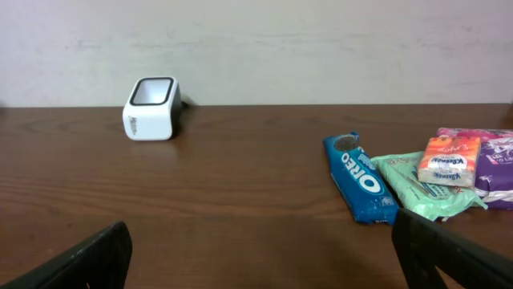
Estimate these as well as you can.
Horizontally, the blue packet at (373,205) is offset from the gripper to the right.
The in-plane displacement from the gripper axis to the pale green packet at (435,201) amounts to 8.1 inches to the right and 4.3 inches down.
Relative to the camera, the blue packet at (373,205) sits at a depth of 11.7 inches.
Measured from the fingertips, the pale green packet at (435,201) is 11.3 inches away.
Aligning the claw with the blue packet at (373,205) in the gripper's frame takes 5.3 inches to the right and 4.6 inches down.
